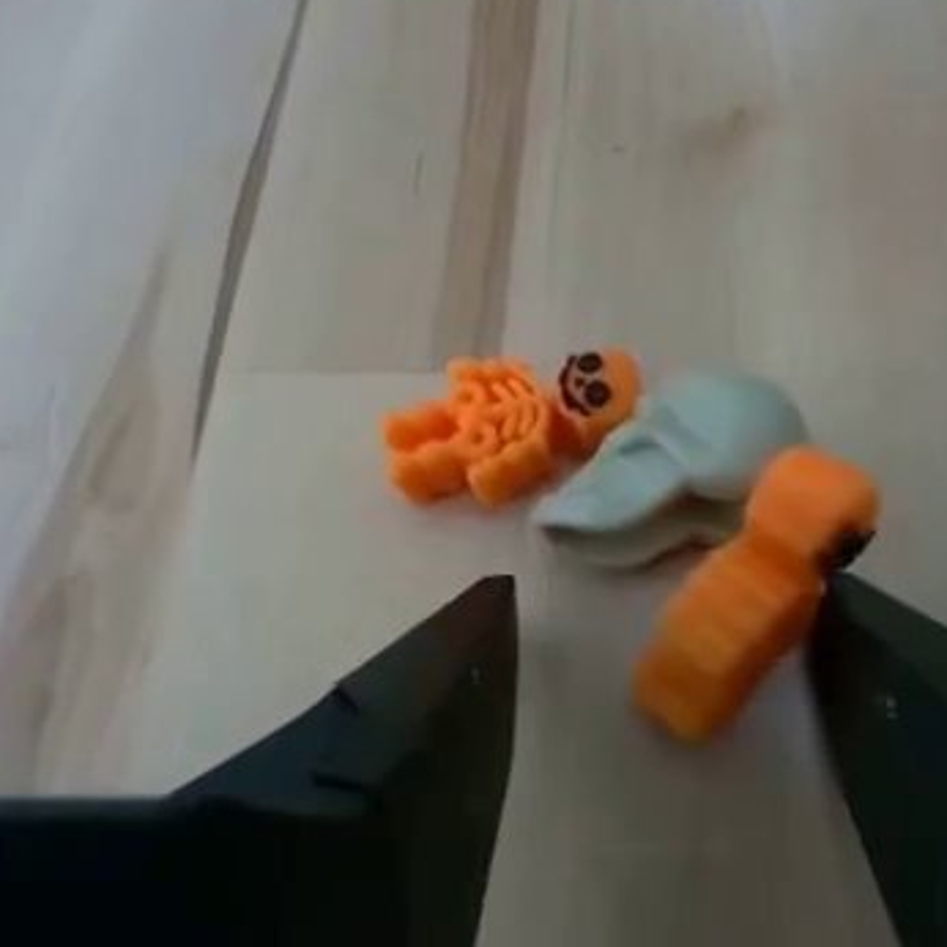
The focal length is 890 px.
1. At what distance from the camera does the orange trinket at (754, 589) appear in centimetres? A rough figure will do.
I'd estimate 9 centimeters.
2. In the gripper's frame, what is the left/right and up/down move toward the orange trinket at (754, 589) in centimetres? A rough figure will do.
Slide 1 centimeter right and 1 centimeter up.
